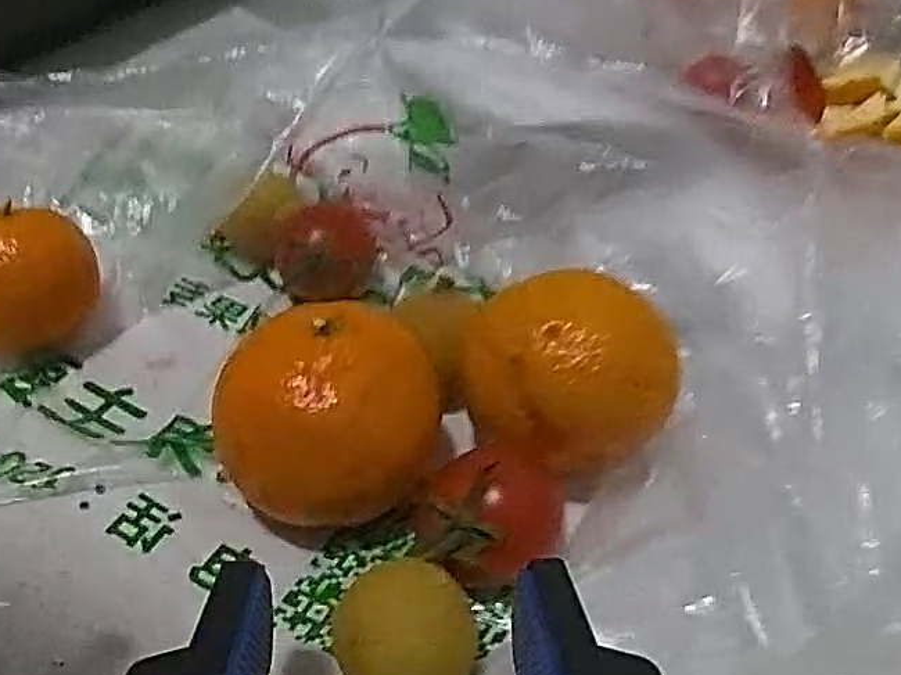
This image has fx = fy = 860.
Between the orange seen at 322,399 and the yellow fruit seen at 406,643, the tinier object in reality is the yellow fruit.
The orange seen at 322,399 is the target; the vertical direction the yellow fruit seen at 406,643 needs to travel in the image is up.
